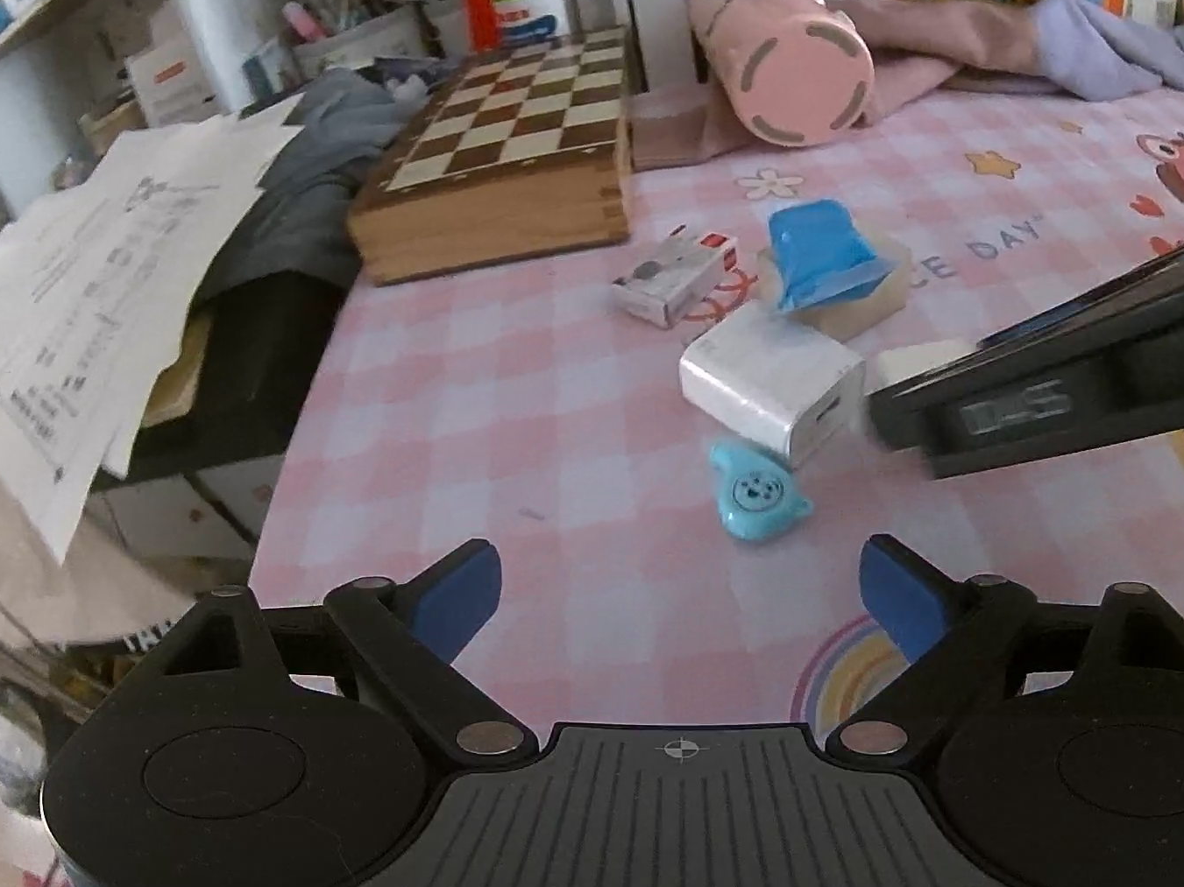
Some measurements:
Operator: Edge to edge, how wide is the blue toy? Answer in millimeters. Just the number.
Robot: 26
Operator: How far does the wooden chessboard box at pixel (x=507, y=171) sit from the blue toy at pixel (x=757, y=490)? Answer in millimeters. Just the number.
Robot: 199
Operator: What's the distance from my viewpoint to the wooden chessboard box? Answer in millimeters. Just the number.
Robot: 298
Operator: The blue toy or the pink roll cushion, which one's closer?
Robot: blue toy
